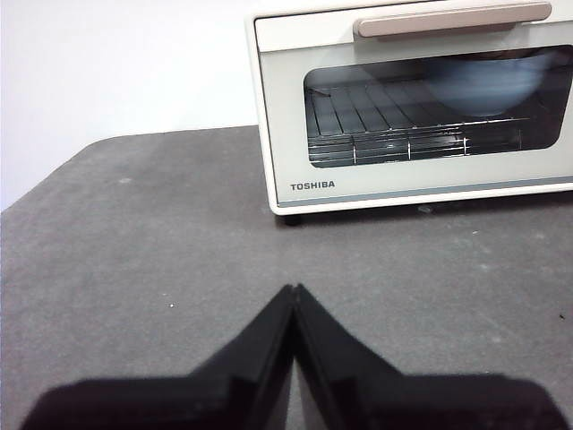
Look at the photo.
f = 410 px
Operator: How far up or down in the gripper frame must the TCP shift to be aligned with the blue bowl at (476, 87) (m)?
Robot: up 0.052m
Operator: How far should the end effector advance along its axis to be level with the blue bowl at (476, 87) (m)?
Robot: 0.250m
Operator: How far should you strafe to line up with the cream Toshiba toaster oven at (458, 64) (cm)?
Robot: right 13.2cm
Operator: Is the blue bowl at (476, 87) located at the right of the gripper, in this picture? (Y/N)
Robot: Y
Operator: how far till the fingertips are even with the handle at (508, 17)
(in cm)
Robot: 21.2cm
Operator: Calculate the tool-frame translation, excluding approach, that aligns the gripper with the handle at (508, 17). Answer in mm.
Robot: right 150mm and up 101mm
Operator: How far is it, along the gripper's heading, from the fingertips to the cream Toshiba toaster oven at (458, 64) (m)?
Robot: 0.246m
